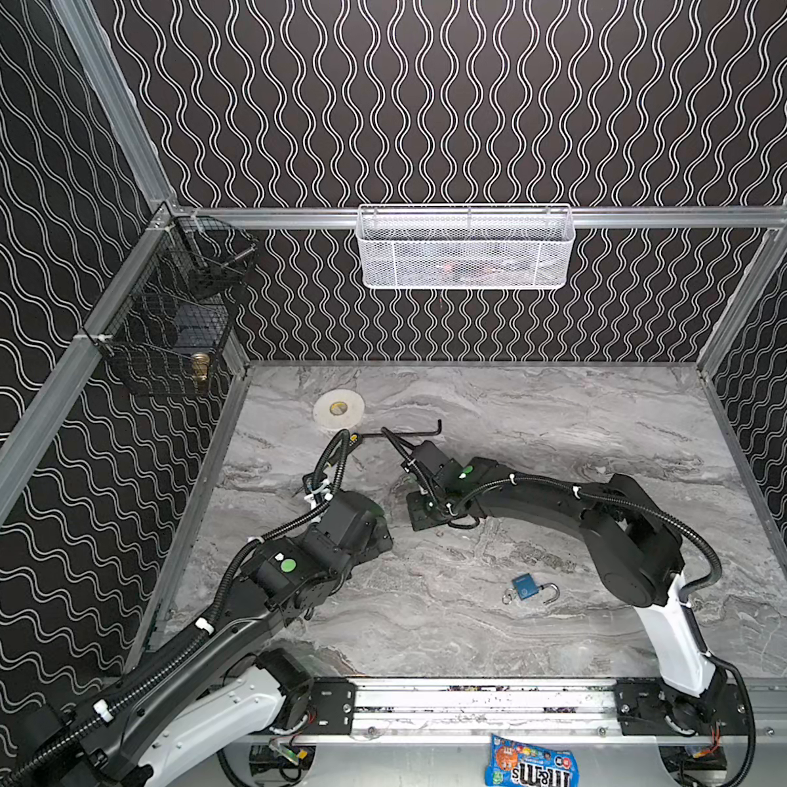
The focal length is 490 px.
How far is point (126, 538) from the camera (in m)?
0.829
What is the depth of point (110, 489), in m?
0.797
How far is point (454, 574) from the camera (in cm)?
89.6
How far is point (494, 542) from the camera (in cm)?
93.1
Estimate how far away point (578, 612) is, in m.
0.854
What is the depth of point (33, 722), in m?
0.406
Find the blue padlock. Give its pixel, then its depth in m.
(525, 586), 0.874 m
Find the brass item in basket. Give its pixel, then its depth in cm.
(200, 360), 82.6 cm
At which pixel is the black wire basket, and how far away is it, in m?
(166, 328), 0.956 m
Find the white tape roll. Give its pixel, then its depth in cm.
(336, 409), 112.9 cm
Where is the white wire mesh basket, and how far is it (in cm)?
(461, 247), 61.5 cm
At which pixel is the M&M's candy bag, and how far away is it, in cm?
(510, 763), 70.1 cm
